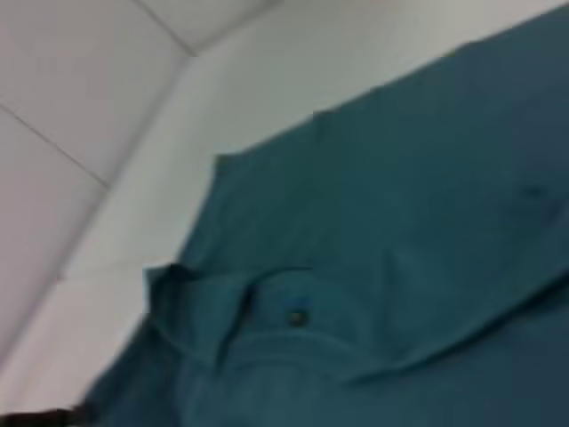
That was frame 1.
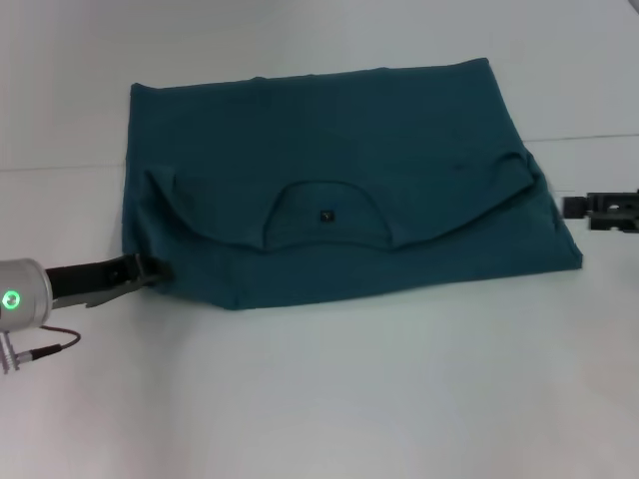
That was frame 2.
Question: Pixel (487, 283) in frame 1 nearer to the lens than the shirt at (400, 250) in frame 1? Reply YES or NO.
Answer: YES

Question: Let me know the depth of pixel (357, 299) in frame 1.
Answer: about 44.4 cm

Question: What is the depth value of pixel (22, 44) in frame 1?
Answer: about 96.3 cm

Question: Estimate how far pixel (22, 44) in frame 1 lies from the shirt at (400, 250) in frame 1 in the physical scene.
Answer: about 83.4 cm

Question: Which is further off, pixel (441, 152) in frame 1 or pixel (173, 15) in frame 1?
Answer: pixel (173, 15) in frame 1

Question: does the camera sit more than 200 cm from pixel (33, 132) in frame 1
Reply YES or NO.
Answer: NO

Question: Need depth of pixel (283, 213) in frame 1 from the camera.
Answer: about 61.7 cm

